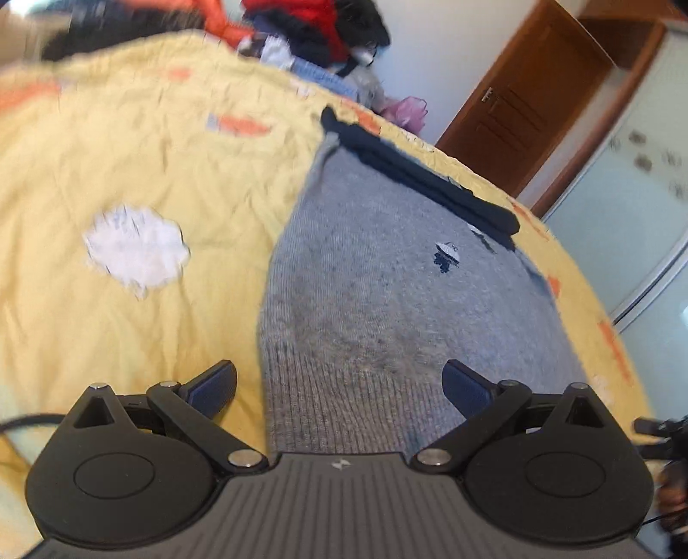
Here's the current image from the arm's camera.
| depth of the surface at (345, 318) (mm) | 194 |
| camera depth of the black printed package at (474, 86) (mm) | No black printed package visible |
